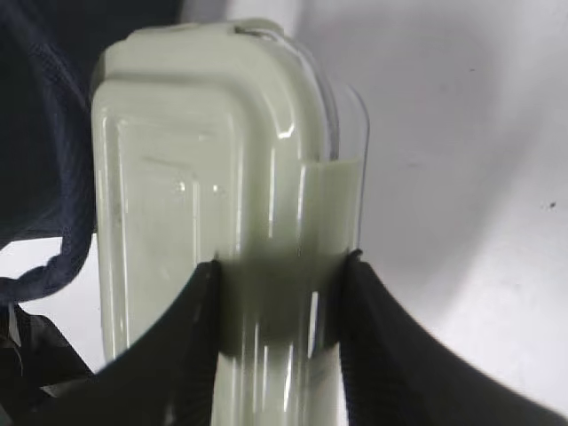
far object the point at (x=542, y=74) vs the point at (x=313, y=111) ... The point at (x=542, y=74).
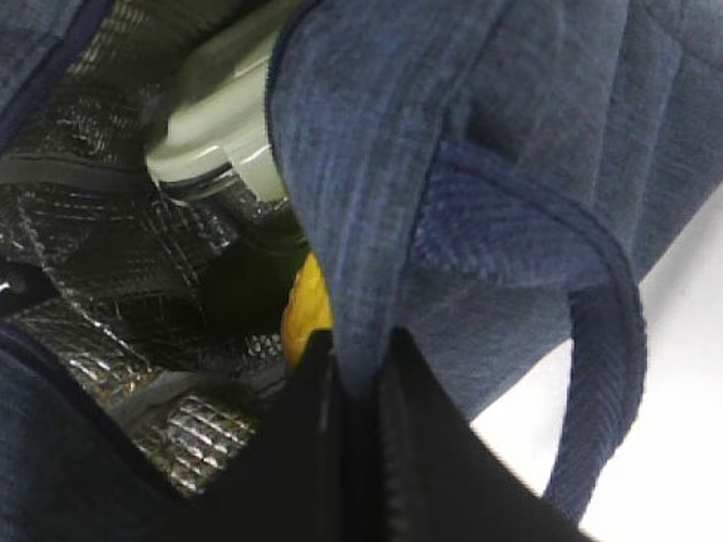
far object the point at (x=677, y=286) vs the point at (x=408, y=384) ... The point at (x=677, y=286).
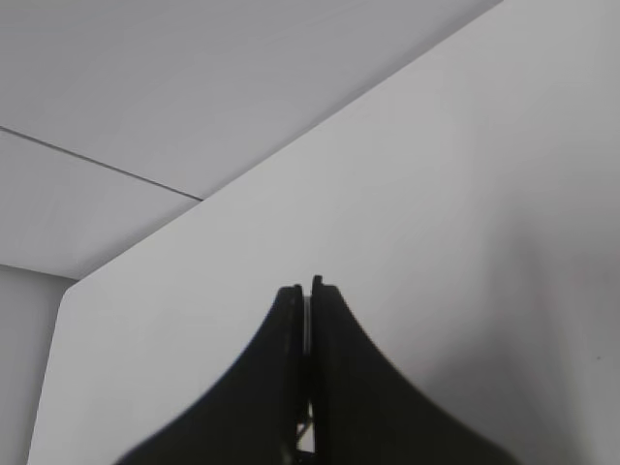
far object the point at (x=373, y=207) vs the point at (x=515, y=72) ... The point at (x=373, y=207).
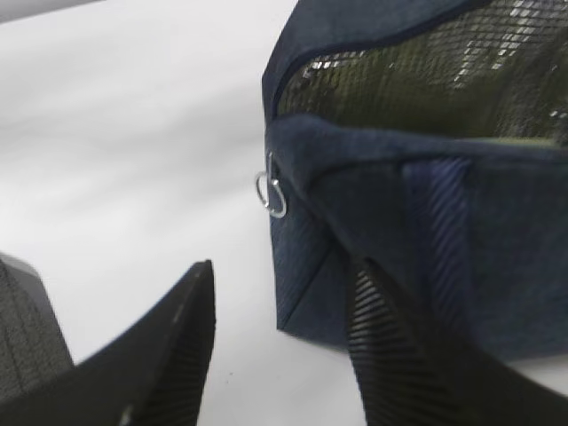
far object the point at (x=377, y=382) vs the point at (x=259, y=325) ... The point at (x=259, y=325).
